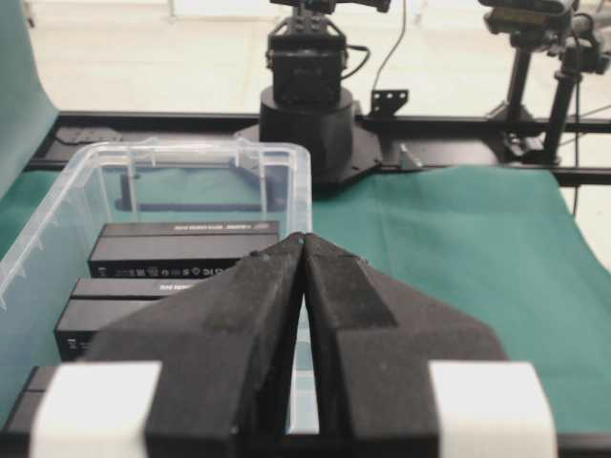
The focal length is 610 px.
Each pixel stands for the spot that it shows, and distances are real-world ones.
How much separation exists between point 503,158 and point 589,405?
16.38 inches

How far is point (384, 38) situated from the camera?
11.200 feet

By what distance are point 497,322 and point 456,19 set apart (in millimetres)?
3660

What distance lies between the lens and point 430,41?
3522 mm

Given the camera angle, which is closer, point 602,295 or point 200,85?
point 602,295

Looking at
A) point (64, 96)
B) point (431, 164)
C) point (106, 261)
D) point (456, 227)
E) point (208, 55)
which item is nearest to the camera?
point (106, 261)

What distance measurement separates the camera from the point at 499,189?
28.96 inches

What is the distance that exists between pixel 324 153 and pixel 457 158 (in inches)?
7.86

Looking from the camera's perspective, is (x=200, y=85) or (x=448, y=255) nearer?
(x=448, y=255)

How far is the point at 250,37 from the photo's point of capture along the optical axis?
142.96 inches

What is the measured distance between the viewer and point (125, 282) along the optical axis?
1.481 ft

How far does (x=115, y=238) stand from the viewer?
0.492m

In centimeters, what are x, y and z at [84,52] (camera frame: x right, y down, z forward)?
(-116.2, -95.8, 334.6)

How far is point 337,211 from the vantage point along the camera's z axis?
0.691m

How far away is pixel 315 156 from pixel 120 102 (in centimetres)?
223.0

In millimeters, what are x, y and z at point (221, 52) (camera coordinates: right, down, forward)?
(-411, -960, 3380)

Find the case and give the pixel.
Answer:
[287,182]

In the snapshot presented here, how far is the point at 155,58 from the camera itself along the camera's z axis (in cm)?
327.4
